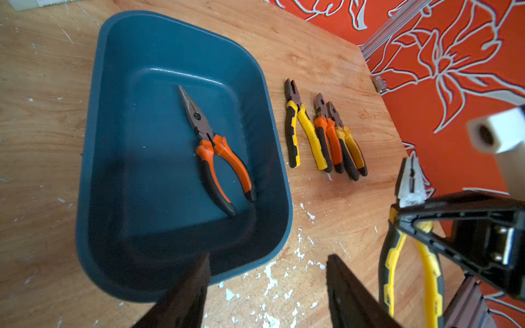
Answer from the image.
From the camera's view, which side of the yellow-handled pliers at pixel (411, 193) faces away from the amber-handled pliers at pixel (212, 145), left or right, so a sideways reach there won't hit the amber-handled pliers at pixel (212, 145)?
right
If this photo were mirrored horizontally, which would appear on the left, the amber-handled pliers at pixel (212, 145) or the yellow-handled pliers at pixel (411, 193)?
the yellow-handled pliers
